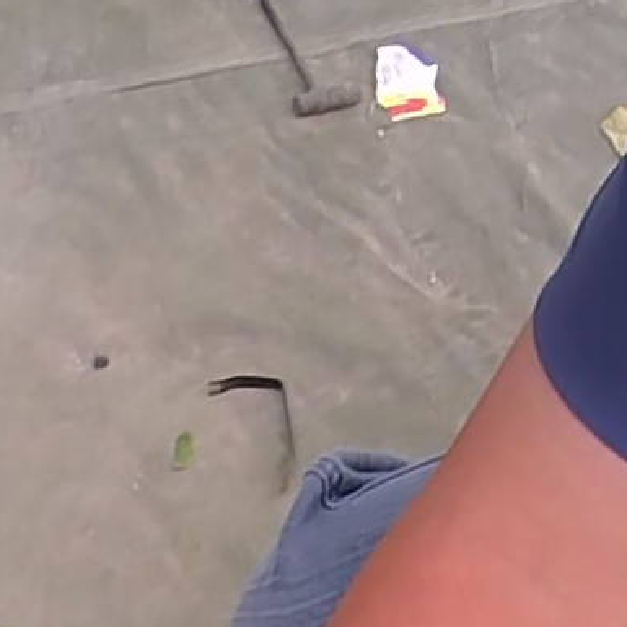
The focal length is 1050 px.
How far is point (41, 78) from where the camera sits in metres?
1.094

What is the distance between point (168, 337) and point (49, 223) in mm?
171

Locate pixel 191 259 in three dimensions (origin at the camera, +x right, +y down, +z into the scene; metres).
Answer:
(-0.114, -0.050, 0.969)

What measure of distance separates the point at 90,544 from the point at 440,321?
1.181 ft

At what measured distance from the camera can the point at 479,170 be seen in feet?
3.470

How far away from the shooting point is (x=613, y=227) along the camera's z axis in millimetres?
248

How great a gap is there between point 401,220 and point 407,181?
52 millimetres

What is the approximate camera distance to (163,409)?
0.882 m

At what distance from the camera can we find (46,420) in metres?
0.860

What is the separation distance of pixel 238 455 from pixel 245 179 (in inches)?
11.31

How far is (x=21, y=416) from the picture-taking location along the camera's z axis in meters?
0.856

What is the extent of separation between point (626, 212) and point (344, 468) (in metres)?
0.171

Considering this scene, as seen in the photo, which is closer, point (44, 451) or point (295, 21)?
point (44, 451)

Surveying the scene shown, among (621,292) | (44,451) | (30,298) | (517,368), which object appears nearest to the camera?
(621,292)

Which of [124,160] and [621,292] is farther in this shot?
[124,160]

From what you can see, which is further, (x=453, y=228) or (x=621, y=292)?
(x=453, y=228)

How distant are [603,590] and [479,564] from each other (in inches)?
1.09

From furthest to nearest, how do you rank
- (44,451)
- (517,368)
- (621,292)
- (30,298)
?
(30,298) → (44,451) → (517,368) → (621,292)

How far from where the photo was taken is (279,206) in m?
1.012

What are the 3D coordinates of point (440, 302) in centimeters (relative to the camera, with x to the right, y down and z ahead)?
(11.6, -1.1, 96.0)

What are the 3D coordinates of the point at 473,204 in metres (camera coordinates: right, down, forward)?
(0.157, -0.108, 1.032)

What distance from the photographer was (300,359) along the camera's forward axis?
92.1cm

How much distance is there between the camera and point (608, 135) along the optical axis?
3.562 ft
